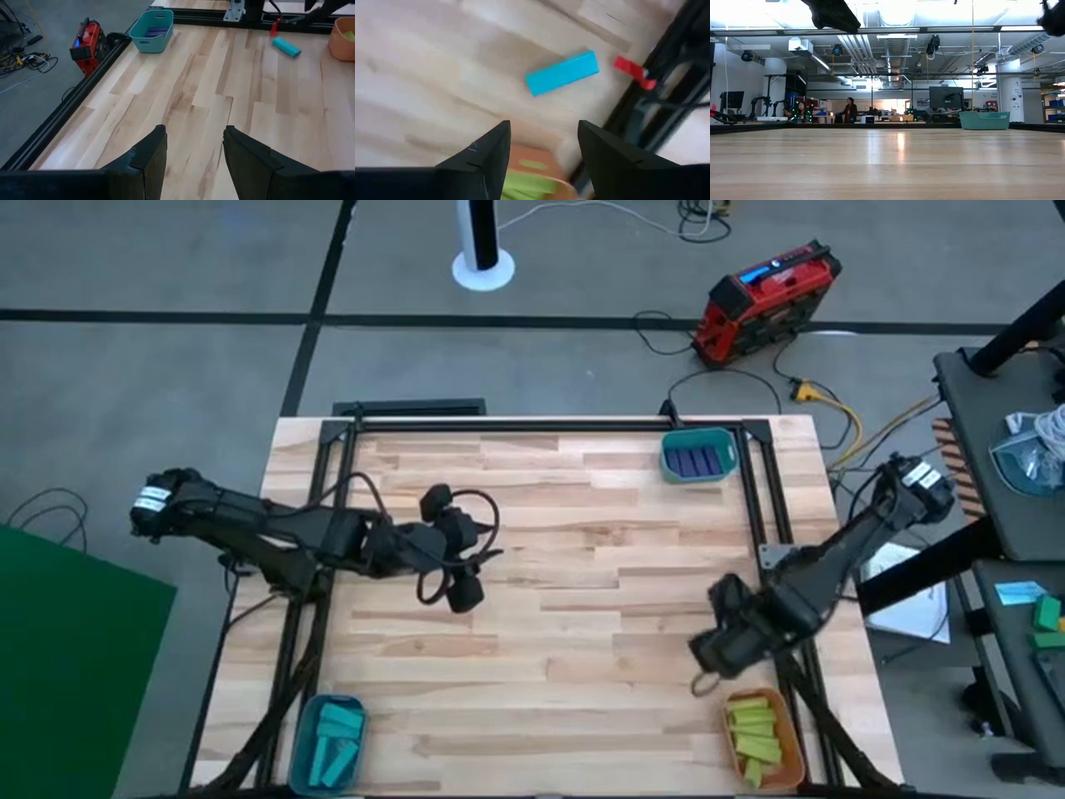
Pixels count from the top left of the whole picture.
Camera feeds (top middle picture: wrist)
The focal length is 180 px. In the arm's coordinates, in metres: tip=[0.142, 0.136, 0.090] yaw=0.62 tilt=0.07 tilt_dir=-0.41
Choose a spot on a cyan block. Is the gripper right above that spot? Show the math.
Cyan block: pixel (562, 73)
Where the gripper would land: (538, 81)
Error right in the image ≈ 0.025 m
Error up in the image ≈ 0.008 m
Image right, in the arm's axes = (cos(yaw), sin(yaw)) = (cos(0.62), sin(0.62)) = (0.814, 0.581)
Image up, in the arm's axes = (-sin(yaw), cos(yaw)) = (-0.581, 0.814)
Move = error right × image right + error up × image up = 0.025 × (0.814, 0.581) + 0.008 × (-0.581, 0.814) = (0.016, 0.021) m
Target = tip + move = (0.142, 0.136) + (0.016, 0.021) = (0.158, 0.157) m
Length of the move = √(0.016² + 0.021²) = 0.026 m
Lined up (within 0.02 m)? 0.026 ≥ 0.02, so no
